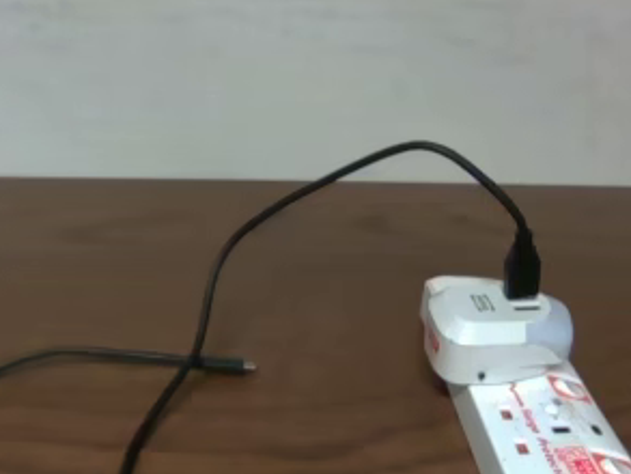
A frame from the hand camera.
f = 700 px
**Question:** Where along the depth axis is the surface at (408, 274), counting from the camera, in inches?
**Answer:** about 19.5 in

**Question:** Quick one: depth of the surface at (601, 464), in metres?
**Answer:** about 0.306 m

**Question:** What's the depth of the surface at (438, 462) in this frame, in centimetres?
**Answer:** about 33.5 cm

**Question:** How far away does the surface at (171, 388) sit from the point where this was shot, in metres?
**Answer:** about 0.370 m

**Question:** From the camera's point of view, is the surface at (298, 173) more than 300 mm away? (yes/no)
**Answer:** yes

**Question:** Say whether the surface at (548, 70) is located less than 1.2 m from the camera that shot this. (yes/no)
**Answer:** yes

